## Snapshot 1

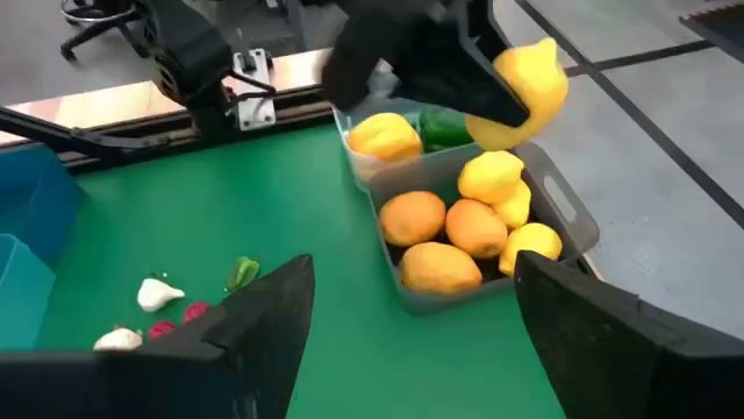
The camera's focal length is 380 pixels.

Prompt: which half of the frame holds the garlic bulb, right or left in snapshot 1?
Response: Left

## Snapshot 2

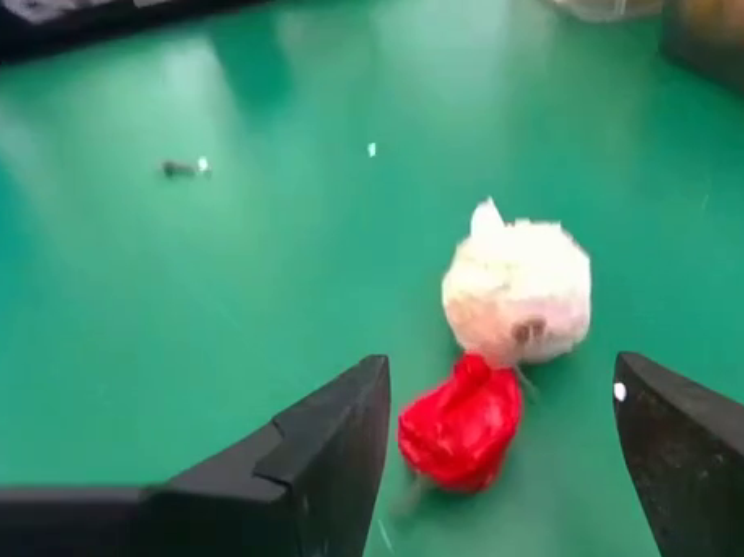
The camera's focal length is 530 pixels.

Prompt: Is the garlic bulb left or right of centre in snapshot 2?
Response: Right

